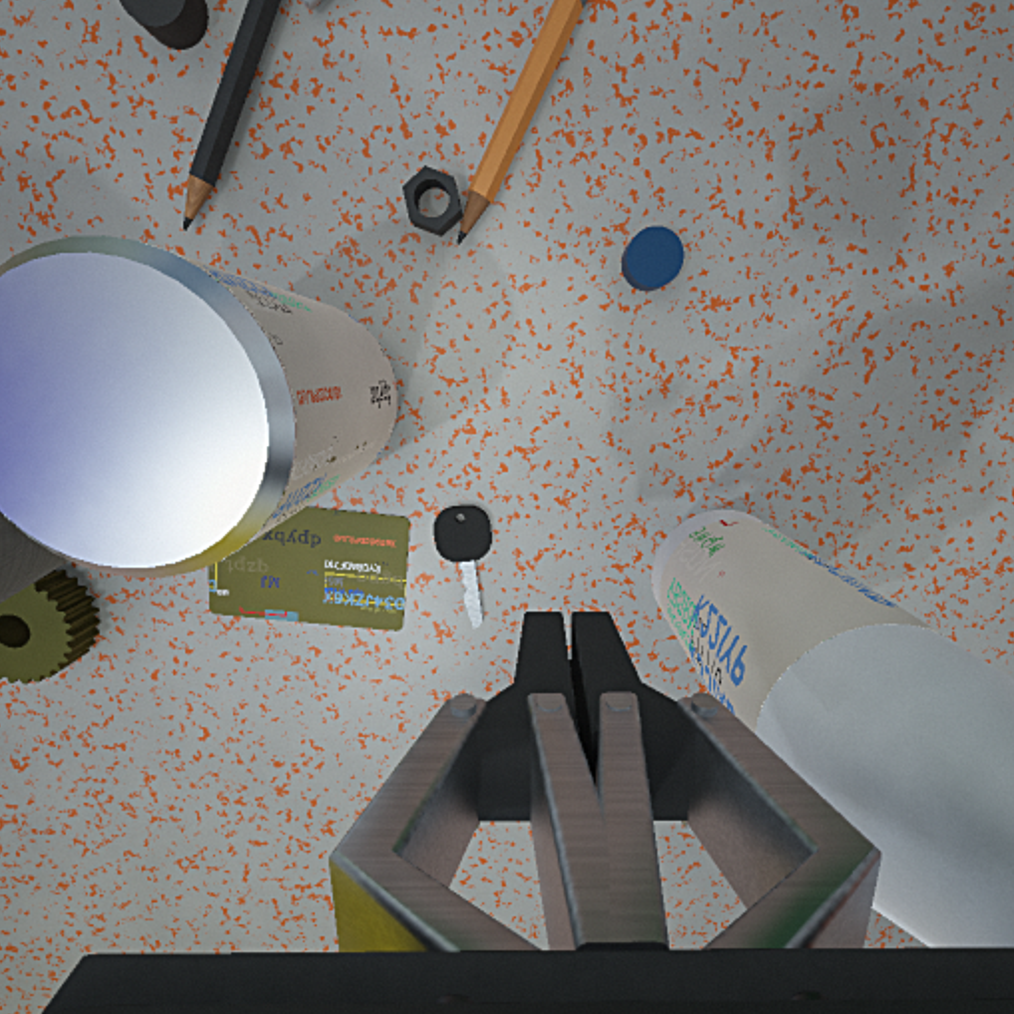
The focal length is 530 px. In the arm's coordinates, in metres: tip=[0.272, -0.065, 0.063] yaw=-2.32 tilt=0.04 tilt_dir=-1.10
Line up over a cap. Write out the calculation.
Cap: pixel (652, 257)
Going straight down, the gripper lands at: (546, 528)
Gap right in the picture ≈ 0.039 m
Gap up in the picture ≈ 0.109 m
Picture right, in the arm's axes = (cos(yaw), sin(yaw)) = (cos(-2.32), sin(-2.32)) = (-0.681, -0.732)
Picture up, in the arm's axes = (-sin(yaw), cos(yaw)) = (0.732, -0.681)
Move = gap right * picture right + gap up * picture up = 0.039 * (-0.681, -0.732) + 0.109 * (0.732, -0.681) = (0.053, -0.103) m
Goal = tip + move = (0.272, -0.065) + (0.053, -0.103) = (0.325, -0.168) m
Length of the move = sqrt(0.053^2 + (-0.103)^2) = 0.116 m
Lined up before the move (within 0.02 m)? 0.116 >= 0.02, so no
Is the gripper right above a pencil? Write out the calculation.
Pencil: pixel (528, 90)
Going straight down, the gripper lands at: (546, 528)
Gap right in the picture ≈ -0.007 m
Gap up in the picture ≈ 0.165 m
Picture right, in the arm's axes = (cos(yaw), sin(yaw)) = (cos(-2.32), sin(-2.32)) = (-0.681, -0.732)
Picture up, in the arm's axes = (-sin(yaw), cos(yaw)) = (0.732, -0.681)
Move = gap right * picture right + gap up * picture up = -0.007 * (-0.681, -0.732) + 0.165 * (0.732, -0.681) = (0.126, -0.107) m
Goal = tip + move = (0.272, -0.065) + (0.126, -0.107) = (0.398, -0.172) m
Length of the move = sqrt(0.126^2 + (-0.107)^2) = 0.165 m
Lined up (within 0.02 m)? 0.165 >= 0.02, so no
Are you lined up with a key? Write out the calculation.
Key: pixel (465, 548)
Going straight down, the gripper lands at: (546, 528)
Gap right in the picture ≈ -0.035 m
Gap up in the picture ≈ -0.008 m
Picture right, in the arm's axes = (cos(yaw), sin(yaw)) = (cos(-2.32), sin(-2.32)) = (-0.681, -0.732)
Picture up, in the arm's axes = (-sin(yaw), cos(yaw)) = (0.732, -0.681)
Move = gap right * picture right + gap up * picture up = -0.035 * (-0.681, -0.732) + (-0.008) * (0.732, -0.681) = (0.018, 0.031) m
Goal = tip + move = (0.272, -0.065) + (0.018, 0.031) = (0.290, -0.034) m
Length of the move = sqrt(0.018^2 + 0.031^2) = 0.036 m
Lined up (within 0.02 m)? 0.036 >= 0.02, so no
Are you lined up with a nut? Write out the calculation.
Nut: pixel (423, 186)
Going straight down, the gripper lands at: (546, 528)
Gap right in the picture ≈ -0.046 m
Gap up in the picture ≈ 0.135 m
Picture right, in the arm's axes = (cos(yaw), sin(yaw)) = (cos(-2.32), sin(-2.32)) = (-0.681, -0.732)
Picture up, in the arm's axes = (-sin(yaw), cos(yaw)) = (0.732, -0.681)
Move = gap right * picture right + gap up * picture up = -0.046 * (-0.681, -0.732) + 0.135 * (0.732, -0.681) = (0.130, -0.058) m
Goal = tip + move = (0.272, -0.065) + (0.130, -0.058) = (0.402, -0.123) m
Length of the move = sqrt(0.130^2 + (-0.058)^2) = 0.142 m
Lined up (within 0.02 m)? 0.142 >= 0.02, so no
